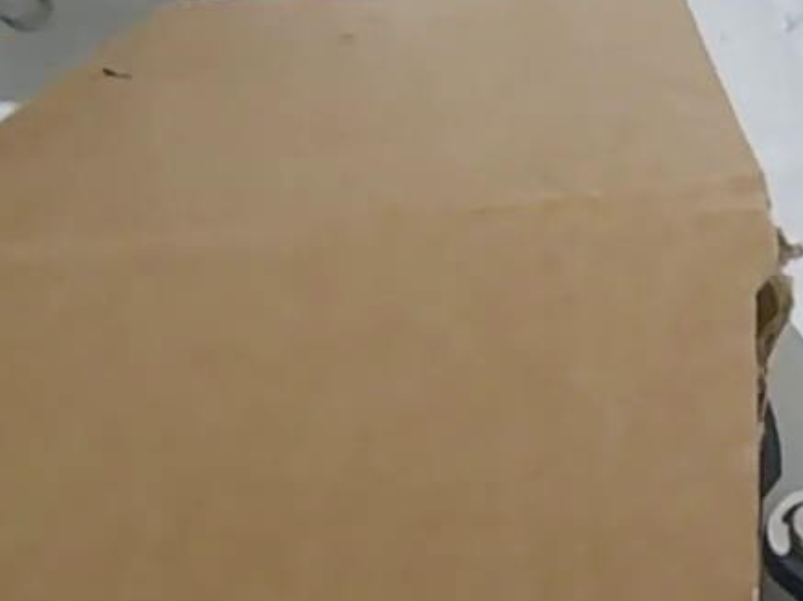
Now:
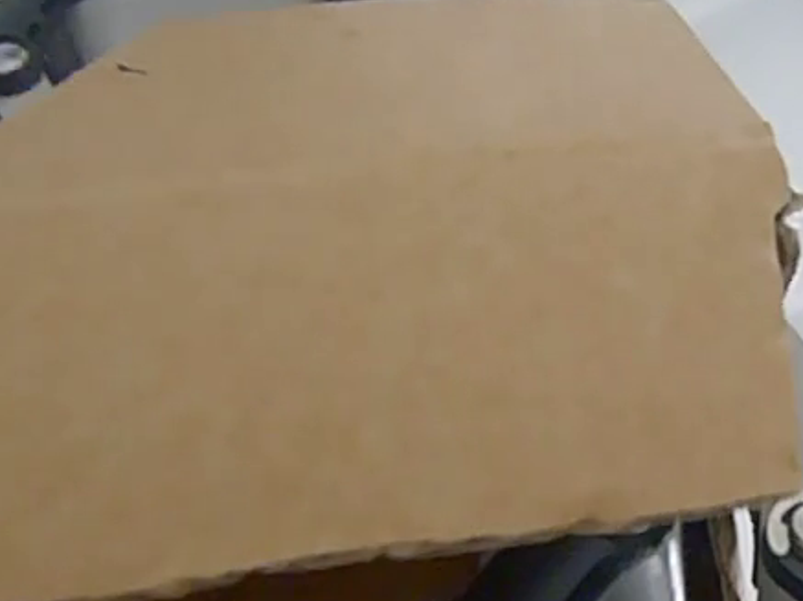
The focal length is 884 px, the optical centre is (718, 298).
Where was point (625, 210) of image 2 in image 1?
moved
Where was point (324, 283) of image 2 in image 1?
moved
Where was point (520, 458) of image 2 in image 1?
moved
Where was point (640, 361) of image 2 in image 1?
moved
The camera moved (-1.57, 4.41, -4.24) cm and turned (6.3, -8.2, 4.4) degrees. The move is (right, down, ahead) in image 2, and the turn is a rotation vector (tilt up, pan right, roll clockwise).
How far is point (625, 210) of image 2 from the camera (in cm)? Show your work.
Match in image 1: it moved, so can't triangulate
Depth ≈ 6.9 cm
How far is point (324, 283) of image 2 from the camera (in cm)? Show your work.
Match in image 1: it moved, so can't triangulate
Depth ≈ 6.2 cm
